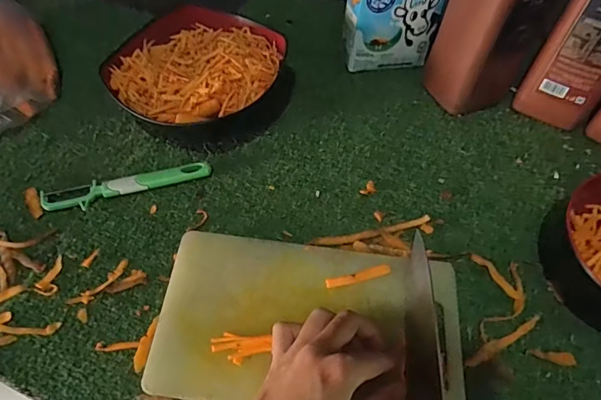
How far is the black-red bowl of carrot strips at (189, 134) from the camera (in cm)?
50.7
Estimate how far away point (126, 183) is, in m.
0.46
